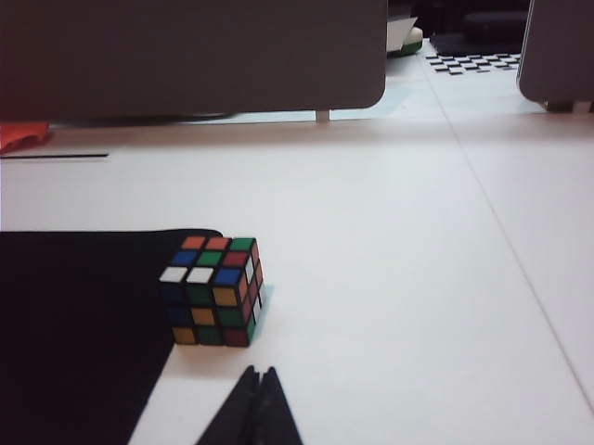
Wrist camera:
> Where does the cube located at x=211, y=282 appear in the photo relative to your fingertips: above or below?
above
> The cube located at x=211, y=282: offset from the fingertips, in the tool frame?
55mm left, 100mm down, 155mm forward
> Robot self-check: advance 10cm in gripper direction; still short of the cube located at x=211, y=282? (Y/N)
Y
